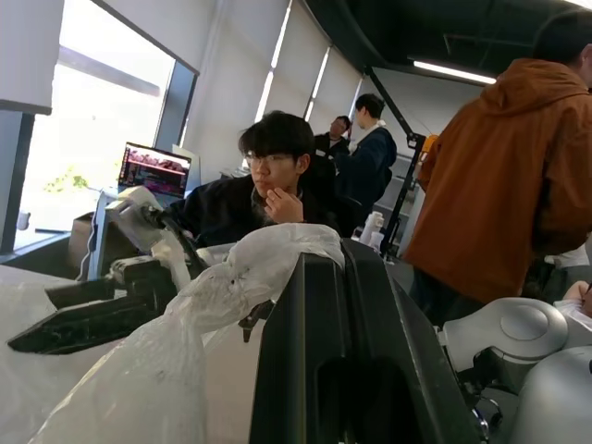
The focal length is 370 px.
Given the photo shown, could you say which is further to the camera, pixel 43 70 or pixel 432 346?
pixel 43 70

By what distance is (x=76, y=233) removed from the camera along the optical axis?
4.851ft

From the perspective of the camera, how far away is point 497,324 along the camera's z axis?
317 mm

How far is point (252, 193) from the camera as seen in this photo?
1.073 metres

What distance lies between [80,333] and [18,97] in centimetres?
115.1

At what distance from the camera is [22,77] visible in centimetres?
101.9

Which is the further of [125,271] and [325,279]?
[125,271]

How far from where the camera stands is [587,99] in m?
0.877

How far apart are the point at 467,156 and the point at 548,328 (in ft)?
2.577

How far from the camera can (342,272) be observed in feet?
0.260

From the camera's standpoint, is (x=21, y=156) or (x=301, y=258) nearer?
(x=301, y=258)

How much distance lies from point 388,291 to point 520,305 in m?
0.311

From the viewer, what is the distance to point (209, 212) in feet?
3.572

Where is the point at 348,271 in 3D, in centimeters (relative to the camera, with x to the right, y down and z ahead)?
(1.1, 1.1, 7.7)

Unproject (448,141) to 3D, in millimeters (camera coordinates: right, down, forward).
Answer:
(442, -235, 1056)

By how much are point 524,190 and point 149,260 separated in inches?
37.39

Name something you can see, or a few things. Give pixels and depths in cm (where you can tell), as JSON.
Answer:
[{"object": "strip light", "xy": [454, 71]}, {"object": "open laptop", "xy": [153, 171], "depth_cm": 150.5}]

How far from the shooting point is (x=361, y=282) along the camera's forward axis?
0.236 feet
